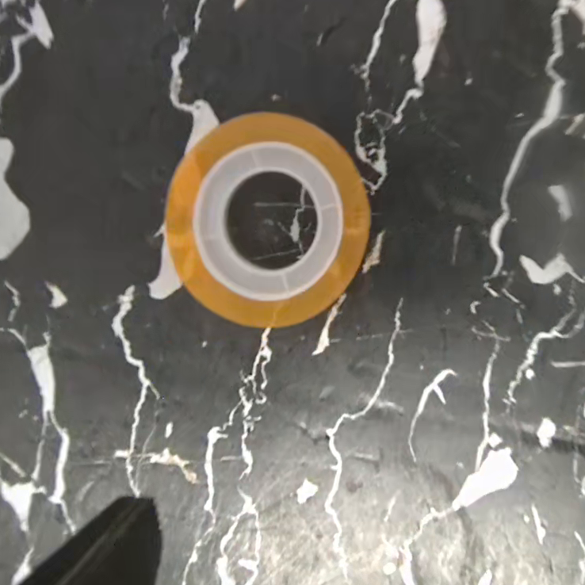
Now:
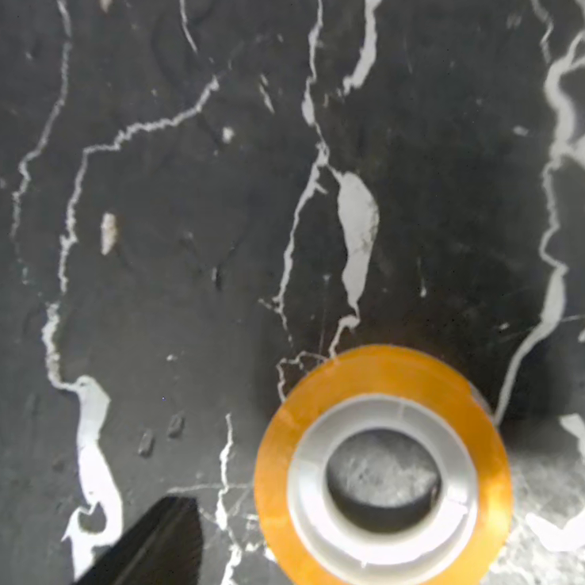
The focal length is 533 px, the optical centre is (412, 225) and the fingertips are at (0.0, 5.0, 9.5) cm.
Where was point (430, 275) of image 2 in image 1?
[474, 70]
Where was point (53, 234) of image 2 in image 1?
out of view
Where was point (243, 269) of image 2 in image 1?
[342, 40]
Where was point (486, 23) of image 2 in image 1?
out of view
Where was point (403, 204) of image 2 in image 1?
[463, 16]
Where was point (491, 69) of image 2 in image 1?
out of view
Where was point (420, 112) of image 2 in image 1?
out of view
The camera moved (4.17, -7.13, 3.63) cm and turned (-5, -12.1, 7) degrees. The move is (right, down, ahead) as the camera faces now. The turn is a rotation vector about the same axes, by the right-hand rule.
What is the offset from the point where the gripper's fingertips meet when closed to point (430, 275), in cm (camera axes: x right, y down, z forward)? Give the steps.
In image 1: (474, 70)
Lens distortion: small
Without the rotation = (474, 70) rotated by (5, 12.1, -7) degrees = (572, -5)
Parallax in y = -5 - 275 = -280 px
Pixels from centre = -5 - 225 = -230 px
Depth = (focal length × move down - pixels from centre × move ahead) / parallax = (533 × (-7.13) - (-230) × 3.63) / (-280) = (-3800.29 - (-834.9)) / (-280) = -2965.39 / (-280) = 10.6 cm
Right of the camera = (x - centre x) × depth / focal length = (430 - 412) × 10.6 / 533 = 0.4 cm
Down from the camera = (y - centre y) × depth / focal length = (275 - 225) × 10.6 / 533 = 1.0 cm
Offset = (right, down, depth) - fingertips = (0.4, 1.0, 10.6) - (0.0, 5.0, 9.5) = (0.4, -4.0, 1.1) cm
Between the fingers? no
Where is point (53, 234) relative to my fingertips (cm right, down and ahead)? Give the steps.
In image 1: out of view, so can't triangulate
Depth ≈ 11.5 cm
Right of the camera = (x - centre x) × depth / focal length = (53 - 412) × 11.5 / 533 = -7.7 cm
Down from the camera = (y - centre y) × depth / focal length = (234 - 225) × 11.5 / 533 = 0.2 cm
Offset = (right, down, depth) - fingertips = (-7.7, 0.2, 11.5) - (0.0, 5.0, 9.5) = (-7.7, -4.8, 2.0) cm
Between the fingers? no
